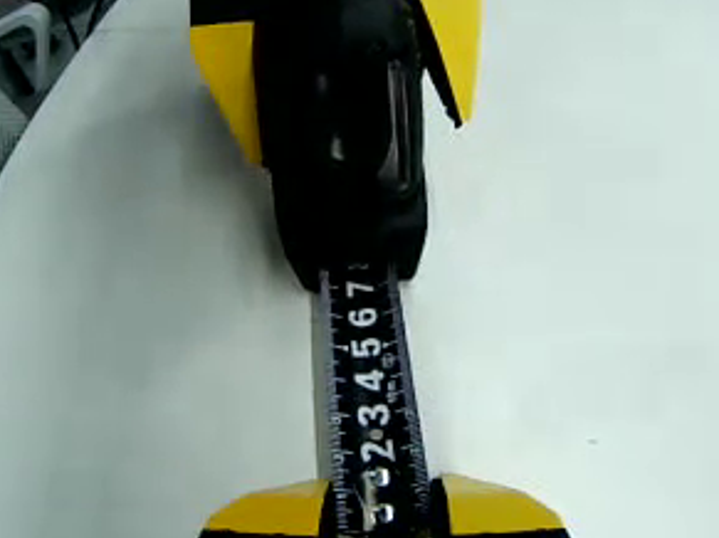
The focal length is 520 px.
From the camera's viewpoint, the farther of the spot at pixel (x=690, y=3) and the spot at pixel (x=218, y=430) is the spot at pixel (x=690, y=3).
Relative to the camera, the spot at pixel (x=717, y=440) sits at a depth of 124 millimeters.
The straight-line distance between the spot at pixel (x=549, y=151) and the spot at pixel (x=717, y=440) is 130 millimeters.
